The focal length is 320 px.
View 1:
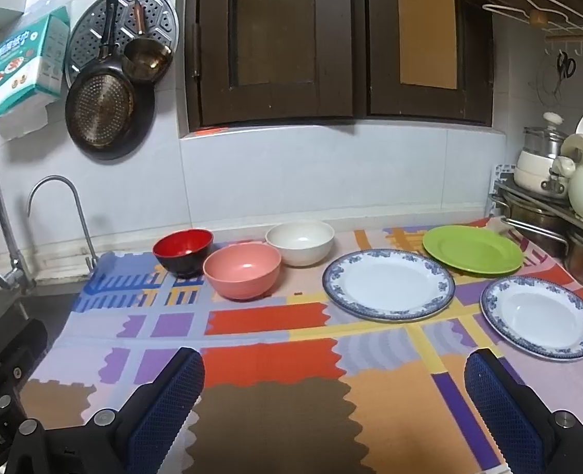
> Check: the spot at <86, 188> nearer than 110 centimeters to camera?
yes
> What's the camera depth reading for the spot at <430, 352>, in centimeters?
Depth: 34 centimeters.
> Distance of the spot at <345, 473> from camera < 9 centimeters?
no
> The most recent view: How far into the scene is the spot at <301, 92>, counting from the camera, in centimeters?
The camera is 56 centimeters from the spot at <301, 92>.
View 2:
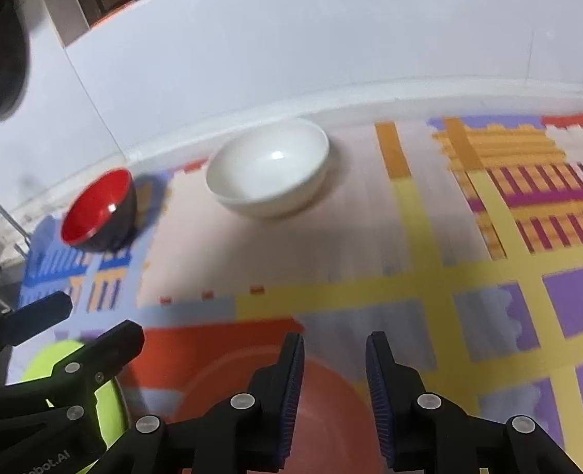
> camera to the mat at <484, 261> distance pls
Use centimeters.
23 centimeters or so.
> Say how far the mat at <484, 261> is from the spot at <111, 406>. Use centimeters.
About 33 centimeters.
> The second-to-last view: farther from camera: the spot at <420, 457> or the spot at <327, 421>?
The spot at <327, 421>, it's more distant.
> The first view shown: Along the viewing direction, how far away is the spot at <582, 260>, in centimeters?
Maybe 40 centimeters.
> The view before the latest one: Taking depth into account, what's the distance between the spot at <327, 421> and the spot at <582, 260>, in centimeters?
About 53 centimeters.
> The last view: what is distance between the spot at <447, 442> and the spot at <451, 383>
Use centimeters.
Straight line: 15 centimeters.
